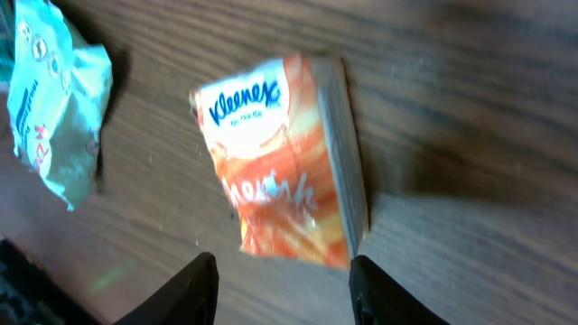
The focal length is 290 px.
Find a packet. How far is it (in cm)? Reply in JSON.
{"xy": [272, 113], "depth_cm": 9.0}
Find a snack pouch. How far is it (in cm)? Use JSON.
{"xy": [60, 82], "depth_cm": 14.8}
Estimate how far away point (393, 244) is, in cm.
11.9
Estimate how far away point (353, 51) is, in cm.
10.1
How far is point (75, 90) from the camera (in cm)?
14.7
